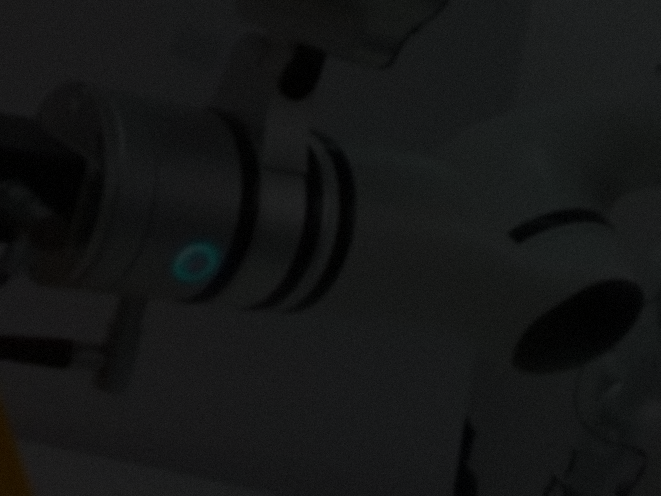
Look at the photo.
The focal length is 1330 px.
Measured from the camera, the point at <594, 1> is 2274 mm away.
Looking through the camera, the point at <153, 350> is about 837 mm away.
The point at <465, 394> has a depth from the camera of 824 mm.
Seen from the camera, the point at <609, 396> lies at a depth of 1953 mm.
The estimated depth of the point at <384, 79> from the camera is 821 mm.
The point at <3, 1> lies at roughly 846 mm from the camera.
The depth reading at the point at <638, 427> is 1908 mm.
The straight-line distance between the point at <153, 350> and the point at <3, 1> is 245 mm.
